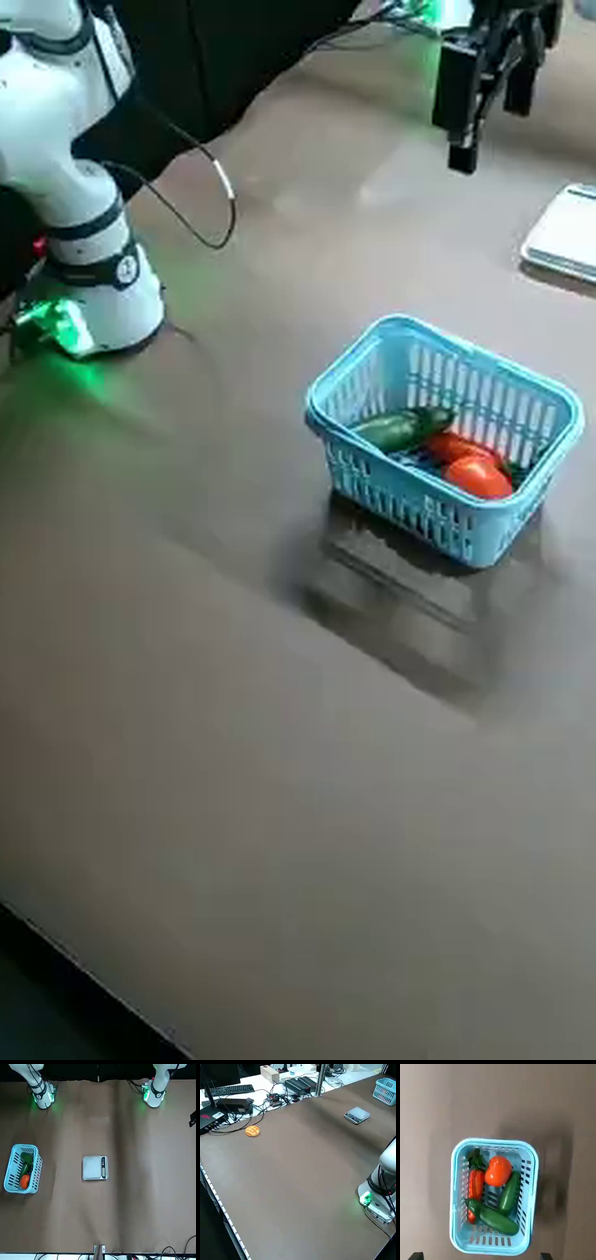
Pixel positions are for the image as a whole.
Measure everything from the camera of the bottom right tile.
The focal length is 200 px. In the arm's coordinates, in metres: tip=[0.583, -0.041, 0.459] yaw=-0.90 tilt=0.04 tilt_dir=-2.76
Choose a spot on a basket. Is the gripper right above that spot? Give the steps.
Basket: at (492, 1238)
Going straight down, the gripper lands at: (492, 1184)
Offset right in the image ≈ -0.001 m
Offset up in the image ≈ -0.146 m
Image right, in the arm's axes = (cos(yaw), sin(yaw)) = (cos(-0.90), sin(-0.90)) = (0.622, -0.783)
Image up, in the arm's axes = (-sin(yaw), cos(yaw)) = (0.783, 0.622)
Move = offset right × image right + offset up × image up = -0.001 × (0.622, -0.783) + (-0.146) × (0.783, 0.622) = (-0.115, -0.090) m
New position = tip + move = (0.583, -0.041) + (-0.115, -0.090) = (0.468, -0.131) m
Length of the move = √((-0.115)² + (-0.090)²) = 0.146 m
Lined up (within 0.02 m)? 0.146 ≥ 0.02, so no
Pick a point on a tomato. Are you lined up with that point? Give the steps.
Tomato: at (498, 1170)
Going straight down, the gripper lands at: (492, 1184)
Offset right in the image ≈ 0.015 m
Offset up in the image ≈ 0.038 m
Image right, in the arm's axes = (cos(yaw), sin(yaw)) = (cos(-0.90), sin(-0.90)) = (0.622, -0.783)
Image up, in the arm's axes = (-sin(yaw), cos(yaw)) = (0.783, 0.622)
Move = offset right × image right + offset up × image up = 0.015 × (0.622, -0.783) + 0.038 × (0.783, 0.622) = (0.039, 0.012) m
New position = tip + move = (0.583, -0.041) + (0.039, 0.012) = (0.622, -0.029) m
Length of the move = √(0.039² + 0.012²) = 0.041 m
Lined up (within 0.02 m)? 0.041 ≥ 0.02, so no
